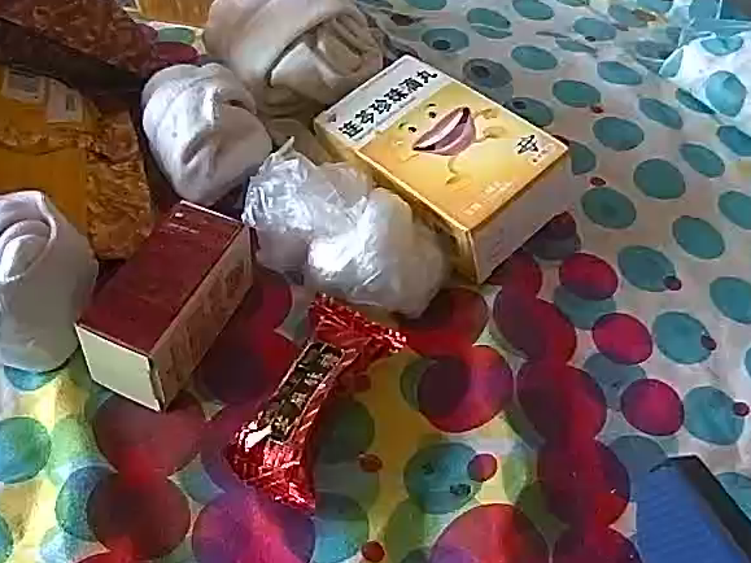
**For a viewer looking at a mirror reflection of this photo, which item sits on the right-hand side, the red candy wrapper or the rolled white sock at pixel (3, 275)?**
The rolled white sock.

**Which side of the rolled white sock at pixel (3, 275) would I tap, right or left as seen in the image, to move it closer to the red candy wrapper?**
Left.

